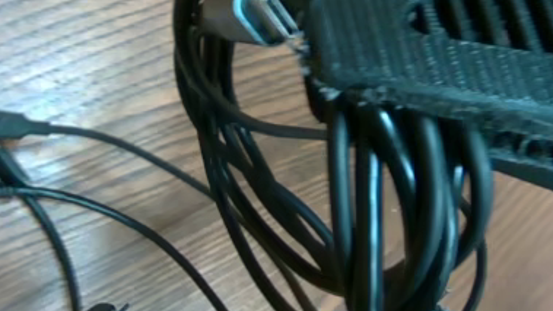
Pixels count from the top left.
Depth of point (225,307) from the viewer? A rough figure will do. 28 centimetres or so.
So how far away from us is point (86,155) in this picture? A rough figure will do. Estimated at 25 centimetres.
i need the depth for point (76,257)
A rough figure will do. Roughly 24 centimetres from the viewpoint.
